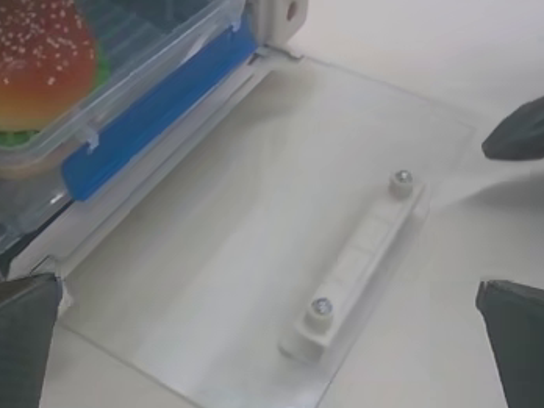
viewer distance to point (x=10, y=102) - 23.4 centimetres
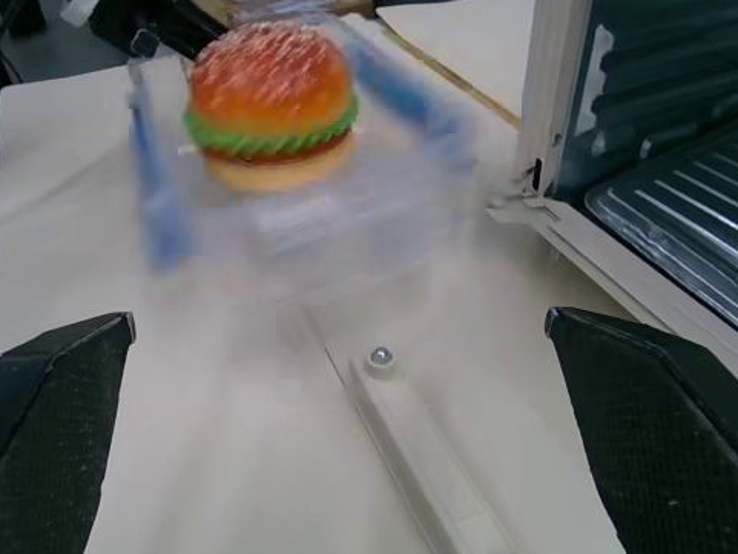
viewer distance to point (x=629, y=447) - 8.2 centimetres
